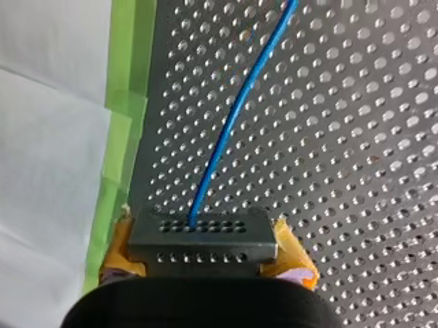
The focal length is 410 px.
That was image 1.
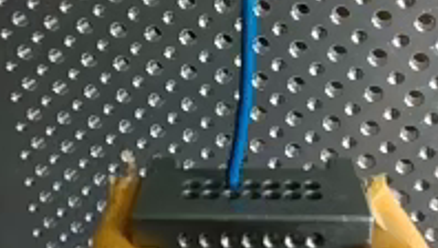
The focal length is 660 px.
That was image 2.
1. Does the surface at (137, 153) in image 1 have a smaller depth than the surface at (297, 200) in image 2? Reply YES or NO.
NO
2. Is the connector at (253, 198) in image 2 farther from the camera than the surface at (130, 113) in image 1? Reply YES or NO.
NO
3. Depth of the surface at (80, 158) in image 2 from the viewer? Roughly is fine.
41 centimeters
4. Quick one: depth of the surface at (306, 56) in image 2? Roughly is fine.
34 centimeters
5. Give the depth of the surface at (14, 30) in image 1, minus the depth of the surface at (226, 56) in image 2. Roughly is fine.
13 centimeters
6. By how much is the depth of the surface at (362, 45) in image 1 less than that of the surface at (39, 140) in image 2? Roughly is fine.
6 centimeters
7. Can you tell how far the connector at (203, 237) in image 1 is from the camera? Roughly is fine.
11 centimeters
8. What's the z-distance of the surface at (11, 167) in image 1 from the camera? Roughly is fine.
55 centimeters
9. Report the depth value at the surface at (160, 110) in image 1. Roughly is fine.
44 centimeters
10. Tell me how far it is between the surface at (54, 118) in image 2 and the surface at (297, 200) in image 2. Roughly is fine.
31 centimeters
